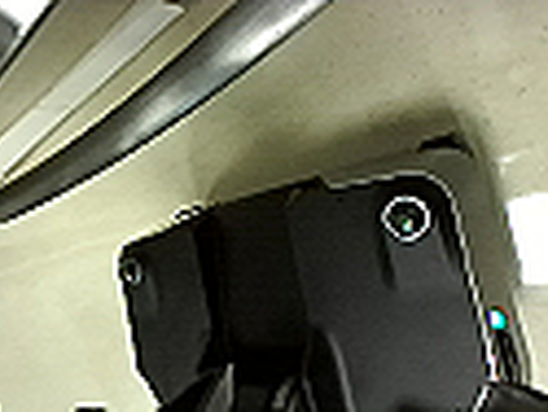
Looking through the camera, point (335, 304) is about twenty-one inches away.
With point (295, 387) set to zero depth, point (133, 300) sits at ten inches.
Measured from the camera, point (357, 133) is thirty-one inches away.
